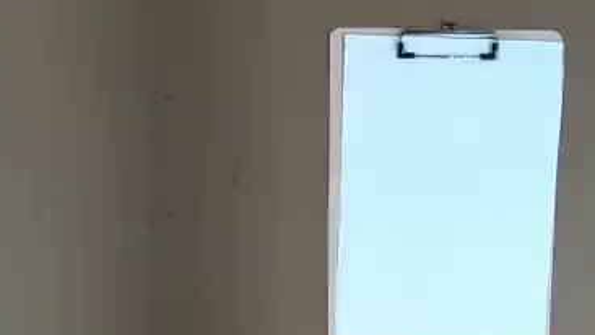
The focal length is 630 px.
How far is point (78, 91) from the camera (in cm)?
59.7
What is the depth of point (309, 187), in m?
0.610
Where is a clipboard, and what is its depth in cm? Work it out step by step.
Location: (447, 191)
Opposite edges: (329, 187), (556, 187)
Span in pixels = 556 - 329 = 227 px
True span: about 22.2 cm
Distance = focal length * true span / span in pixels = 630 * 22.2 / 227 = 61.6 cm
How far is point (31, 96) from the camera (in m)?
0.597
